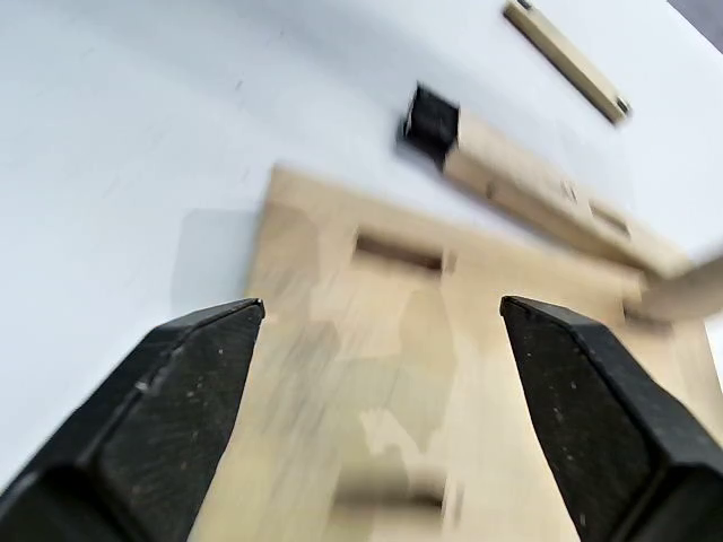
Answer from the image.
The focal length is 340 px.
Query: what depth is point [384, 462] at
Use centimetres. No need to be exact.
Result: Roughly 12cm from the viewpoint.
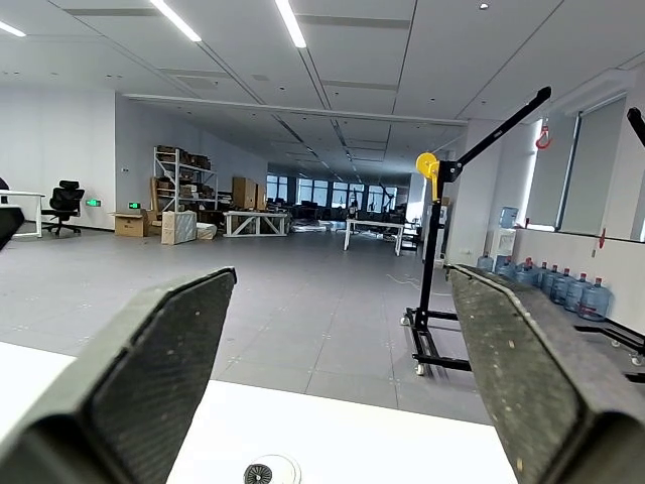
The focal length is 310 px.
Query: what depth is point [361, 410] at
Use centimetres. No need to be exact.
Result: Roughly 41cm from the viewpoint.
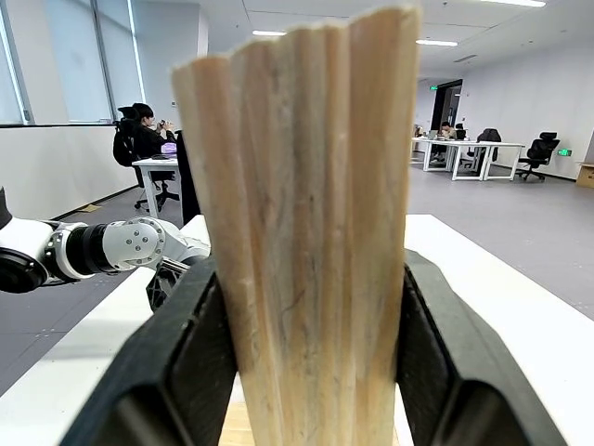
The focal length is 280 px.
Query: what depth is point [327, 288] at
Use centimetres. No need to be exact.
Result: Roughly 7cm from the viewpoint.
